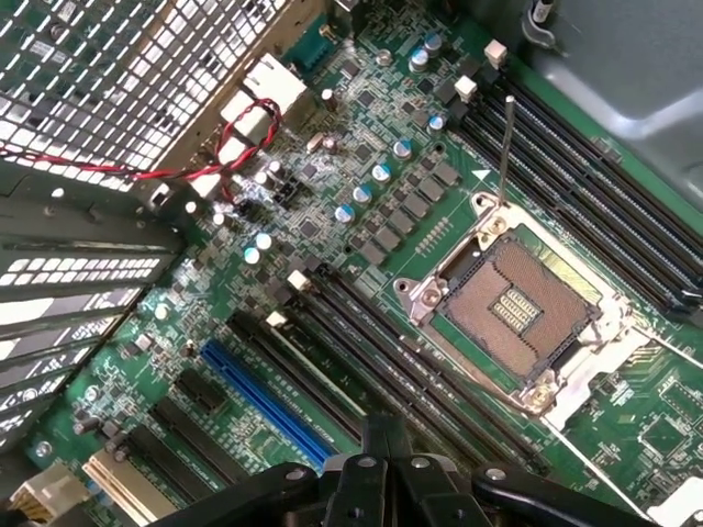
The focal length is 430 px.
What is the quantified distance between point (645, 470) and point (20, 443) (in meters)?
0.321

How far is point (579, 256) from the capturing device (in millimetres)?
206

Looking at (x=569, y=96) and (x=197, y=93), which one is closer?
(x=197, y=93)

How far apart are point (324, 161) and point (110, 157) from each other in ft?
0.313

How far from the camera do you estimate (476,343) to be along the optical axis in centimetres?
20.9

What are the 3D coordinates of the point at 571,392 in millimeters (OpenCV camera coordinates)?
(101, 57, 197)

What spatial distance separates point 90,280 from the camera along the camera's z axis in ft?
0.560

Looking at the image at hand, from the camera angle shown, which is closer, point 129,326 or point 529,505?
point 529,505

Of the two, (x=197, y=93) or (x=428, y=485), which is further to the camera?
(x=197, y=93)

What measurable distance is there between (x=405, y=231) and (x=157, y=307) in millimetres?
133

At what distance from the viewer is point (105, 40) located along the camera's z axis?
0.403ft

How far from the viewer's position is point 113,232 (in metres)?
0.173

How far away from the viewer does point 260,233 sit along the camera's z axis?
220 mm

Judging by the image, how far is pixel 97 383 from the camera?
22.9 cm

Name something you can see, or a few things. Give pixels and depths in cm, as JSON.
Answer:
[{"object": "green board", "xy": [363, 144], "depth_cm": 21.3}, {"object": "square chip socket", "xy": [516, 313], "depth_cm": 20.8}]

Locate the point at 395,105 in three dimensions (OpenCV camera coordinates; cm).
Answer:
(2.2, -8.0, 21.2)

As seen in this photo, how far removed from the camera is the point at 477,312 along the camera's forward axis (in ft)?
0.684

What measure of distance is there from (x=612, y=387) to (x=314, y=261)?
154 millimetres
